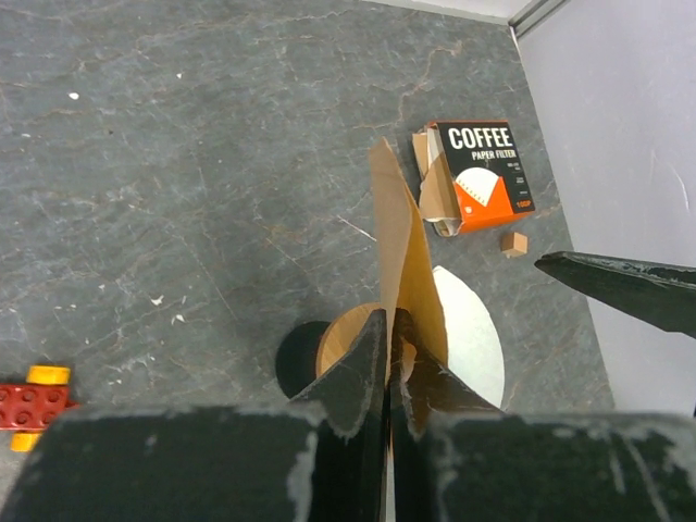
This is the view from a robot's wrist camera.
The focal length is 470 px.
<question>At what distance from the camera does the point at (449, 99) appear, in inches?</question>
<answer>Roughly 26 in.</answer>
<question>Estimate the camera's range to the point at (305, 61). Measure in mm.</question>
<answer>Roughly 571 mm.</answer>
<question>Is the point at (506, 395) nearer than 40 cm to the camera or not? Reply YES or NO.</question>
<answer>NO.</answer>
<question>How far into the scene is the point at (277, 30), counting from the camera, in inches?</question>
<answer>Roughly 22 in.</answer>
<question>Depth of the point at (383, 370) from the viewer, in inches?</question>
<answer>Roughly 4 in.</answer>
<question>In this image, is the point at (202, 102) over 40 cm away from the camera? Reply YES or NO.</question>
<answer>YES.</answer>
